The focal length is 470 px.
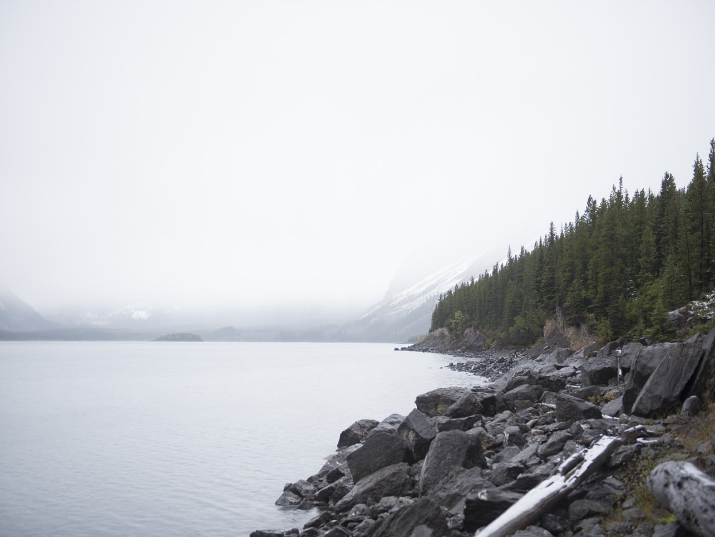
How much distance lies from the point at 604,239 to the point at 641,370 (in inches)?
2473

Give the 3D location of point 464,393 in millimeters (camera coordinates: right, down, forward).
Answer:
(6013, 7024, 26754)

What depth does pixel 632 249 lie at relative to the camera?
229 ft

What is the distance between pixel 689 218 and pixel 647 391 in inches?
1869

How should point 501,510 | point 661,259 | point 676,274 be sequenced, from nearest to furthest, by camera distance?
point 501,510, point 676,274, point 661,259

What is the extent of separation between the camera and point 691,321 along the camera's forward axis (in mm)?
32750

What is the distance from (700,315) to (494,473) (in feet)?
82.9

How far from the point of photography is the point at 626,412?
1696 cm

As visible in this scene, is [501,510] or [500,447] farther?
[500,447]

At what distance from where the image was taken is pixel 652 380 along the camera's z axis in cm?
1587

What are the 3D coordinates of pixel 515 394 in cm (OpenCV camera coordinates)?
(889, 709, 2679)

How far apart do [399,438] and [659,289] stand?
42.0m

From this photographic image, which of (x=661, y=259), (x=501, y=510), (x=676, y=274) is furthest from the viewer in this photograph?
(x=661, y=259)

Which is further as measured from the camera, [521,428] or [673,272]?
[673,272]

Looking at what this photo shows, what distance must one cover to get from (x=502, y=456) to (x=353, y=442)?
13.0 meters

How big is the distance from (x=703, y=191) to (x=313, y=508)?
5435 cm

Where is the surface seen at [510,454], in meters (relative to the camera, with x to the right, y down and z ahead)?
(5.35, 6.51, 16.65)

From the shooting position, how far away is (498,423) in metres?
21.9

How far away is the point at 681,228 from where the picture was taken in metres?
53.7

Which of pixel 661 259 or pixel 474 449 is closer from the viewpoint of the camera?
pixel 474 449

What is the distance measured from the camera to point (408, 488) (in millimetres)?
16536

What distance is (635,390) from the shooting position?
56.7 ft

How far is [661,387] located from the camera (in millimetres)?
15475
